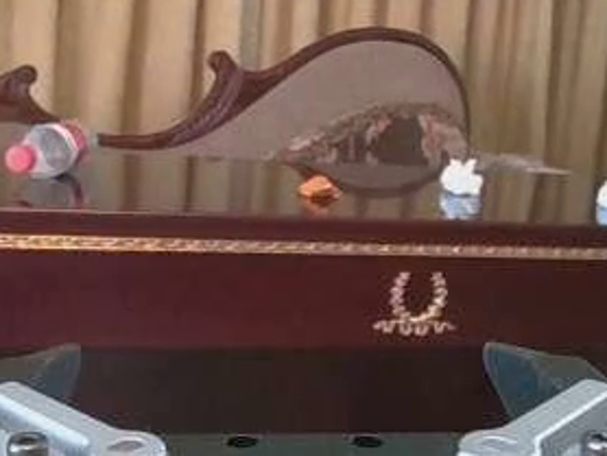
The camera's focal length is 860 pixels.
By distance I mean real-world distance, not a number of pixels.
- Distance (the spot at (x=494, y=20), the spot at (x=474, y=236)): 8.3 feet
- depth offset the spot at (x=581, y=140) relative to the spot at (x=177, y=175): 8.0 feet
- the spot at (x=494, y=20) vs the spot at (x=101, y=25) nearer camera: the spot at (x=101, y=25)
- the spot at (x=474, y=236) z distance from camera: 3.3 feet
